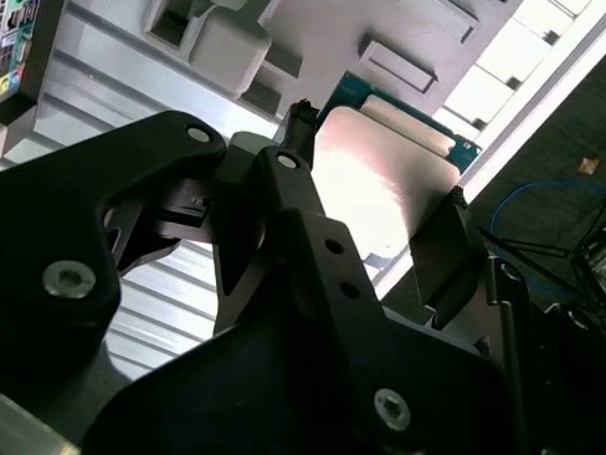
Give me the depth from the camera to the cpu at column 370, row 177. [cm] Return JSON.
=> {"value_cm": 15.2}
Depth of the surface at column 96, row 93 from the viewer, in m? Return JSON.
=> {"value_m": 0.370}
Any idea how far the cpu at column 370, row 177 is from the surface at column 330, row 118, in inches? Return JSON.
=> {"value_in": 0.9}
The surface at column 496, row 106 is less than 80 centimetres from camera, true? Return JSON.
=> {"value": true}
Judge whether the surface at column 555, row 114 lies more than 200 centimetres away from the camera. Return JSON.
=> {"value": false}
